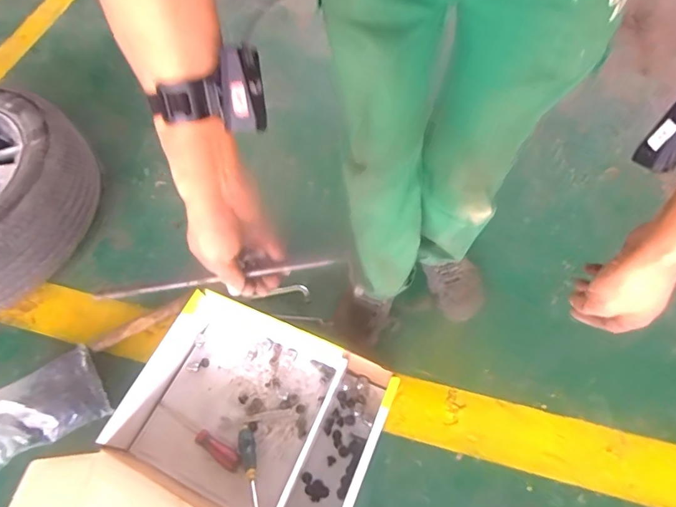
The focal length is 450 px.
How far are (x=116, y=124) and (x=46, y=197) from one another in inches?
16.45

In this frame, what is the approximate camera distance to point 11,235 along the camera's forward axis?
925 mm

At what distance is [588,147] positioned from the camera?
119.5cm

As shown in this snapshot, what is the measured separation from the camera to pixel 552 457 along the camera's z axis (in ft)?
2.786

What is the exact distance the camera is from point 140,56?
0.358 meters

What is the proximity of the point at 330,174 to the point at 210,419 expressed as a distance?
66.6 cm

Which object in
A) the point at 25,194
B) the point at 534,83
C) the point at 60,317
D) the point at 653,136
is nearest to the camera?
the point at 653,136

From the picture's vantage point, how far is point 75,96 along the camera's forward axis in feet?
4.542

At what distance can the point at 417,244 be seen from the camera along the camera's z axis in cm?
85.3

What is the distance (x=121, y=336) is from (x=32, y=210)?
0.334 meters

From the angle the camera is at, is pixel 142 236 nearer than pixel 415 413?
No

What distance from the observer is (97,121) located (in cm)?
130.5

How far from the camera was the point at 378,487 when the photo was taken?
83.6 centimetres

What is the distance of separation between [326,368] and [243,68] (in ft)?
2.264

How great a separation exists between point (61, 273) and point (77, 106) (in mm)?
601

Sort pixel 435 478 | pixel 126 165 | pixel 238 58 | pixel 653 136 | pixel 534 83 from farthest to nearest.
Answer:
pixel 126 165, pixel 435 478, pixel 534 83, pixel 653 136, pixel 238 58

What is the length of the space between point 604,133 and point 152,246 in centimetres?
120.8

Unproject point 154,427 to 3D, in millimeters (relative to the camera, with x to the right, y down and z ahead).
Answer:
(-361, 340, 873)

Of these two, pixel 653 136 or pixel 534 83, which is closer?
pixel 653 136

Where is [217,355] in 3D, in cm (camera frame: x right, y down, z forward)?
(-25.9, 21.7, 95.3)

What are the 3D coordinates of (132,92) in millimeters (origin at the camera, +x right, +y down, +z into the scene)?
(-634, -497, 1338)

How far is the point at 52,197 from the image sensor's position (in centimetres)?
98.3

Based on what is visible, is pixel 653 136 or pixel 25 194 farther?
pixel 25 194
